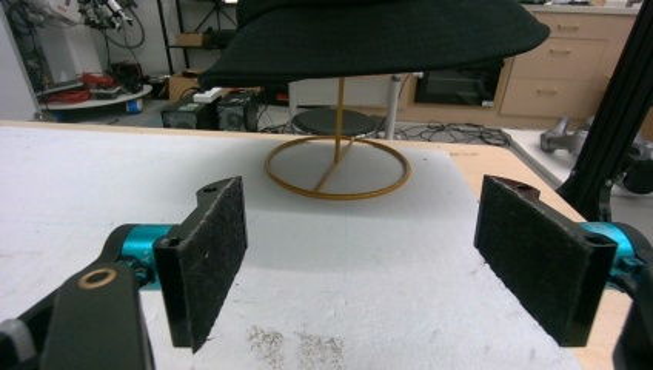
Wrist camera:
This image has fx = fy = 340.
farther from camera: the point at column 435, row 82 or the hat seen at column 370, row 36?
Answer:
the point at column 435, row 82
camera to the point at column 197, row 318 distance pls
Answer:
7.3 cm
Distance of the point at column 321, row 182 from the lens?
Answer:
32.9 cm
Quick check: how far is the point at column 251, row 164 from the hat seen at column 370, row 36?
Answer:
20.5 cm
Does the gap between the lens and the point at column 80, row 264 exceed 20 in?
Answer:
no
